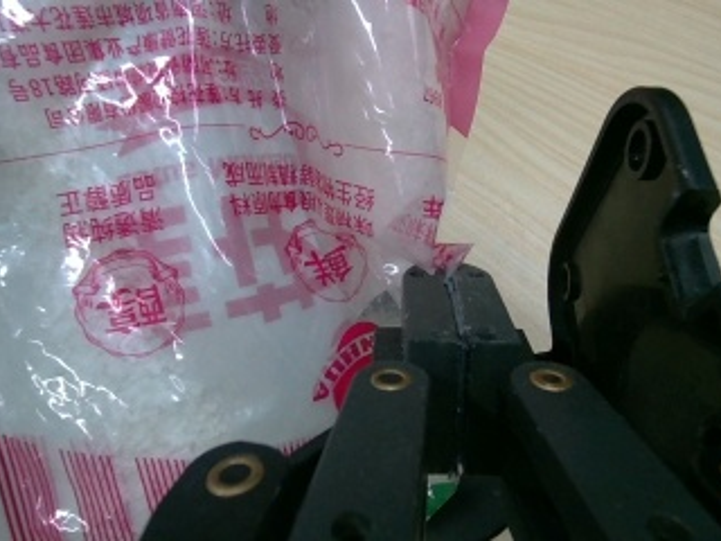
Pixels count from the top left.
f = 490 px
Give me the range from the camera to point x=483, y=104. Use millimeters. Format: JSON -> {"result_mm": 293}
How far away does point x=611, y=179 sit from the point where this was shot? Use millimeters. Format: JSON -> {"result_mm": 91}
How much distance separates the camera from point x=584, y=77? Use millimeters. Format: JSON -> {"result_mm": 283}
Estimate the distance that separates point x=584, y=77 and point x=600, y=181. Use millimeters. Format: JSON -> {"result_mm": 227}
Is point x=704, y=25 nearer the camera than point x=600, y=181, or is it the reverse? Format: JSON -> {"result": "point x=600, y=181"}
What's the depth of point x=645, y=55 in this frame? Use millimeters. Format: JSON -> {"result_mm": 279}
